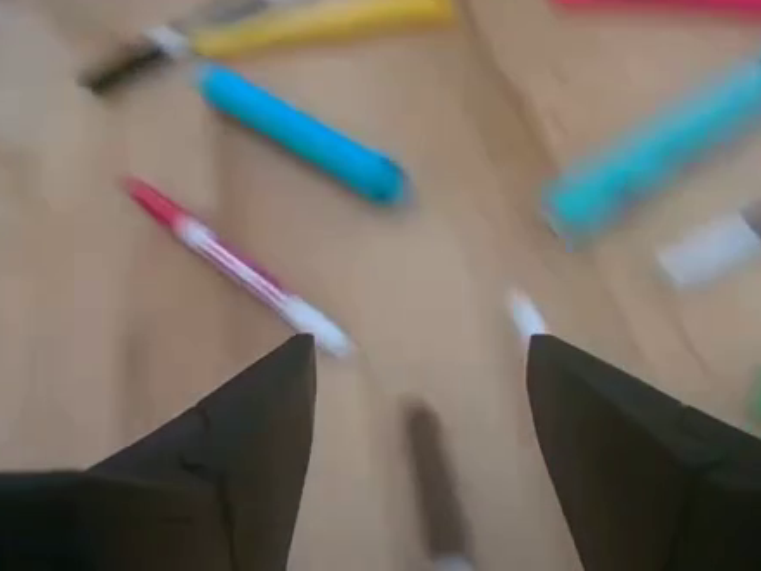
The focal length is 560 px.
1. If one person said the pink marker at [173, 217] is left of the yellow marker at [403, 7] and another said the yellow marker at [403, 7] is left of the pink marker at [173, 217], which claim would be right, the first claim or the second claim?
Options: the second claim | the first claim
the first claim
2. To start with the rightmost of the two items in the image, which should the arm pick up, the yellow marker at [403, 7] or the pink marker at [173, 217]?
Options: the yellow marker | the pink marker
the yellow marker
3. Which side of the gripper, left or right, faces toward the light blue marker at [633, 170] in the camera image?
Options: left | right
right
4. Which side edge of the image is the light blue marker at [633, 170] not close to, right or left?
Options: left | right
left
